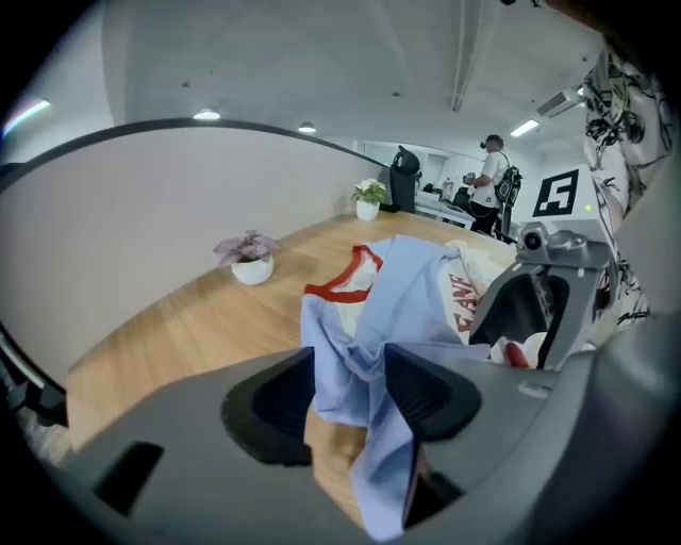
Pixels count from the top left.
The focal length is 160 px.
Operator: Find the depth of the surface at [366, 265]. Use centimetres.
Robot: Its depth is about 29.4 cm.
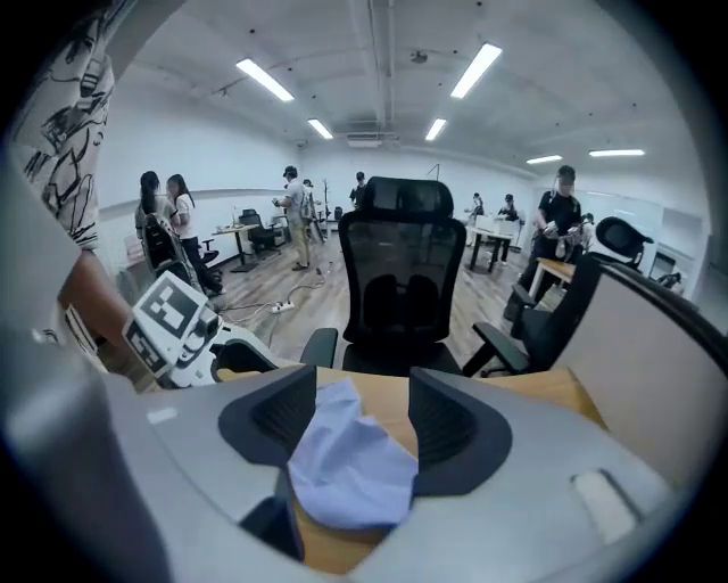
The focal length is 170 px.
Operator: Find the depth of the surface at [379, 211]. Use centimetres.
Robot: Its depth is about 64.0 cm.
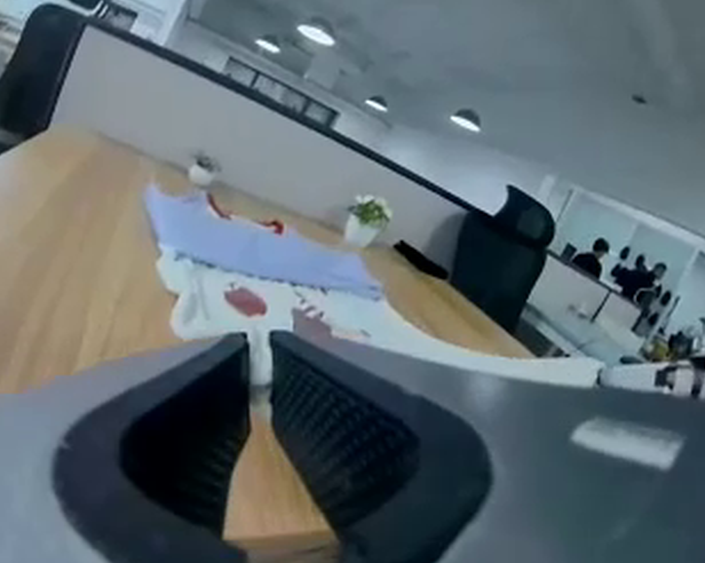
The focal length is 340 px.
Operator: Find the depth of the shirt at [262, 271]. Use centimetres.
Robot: Its depth is about 53.4 cm.
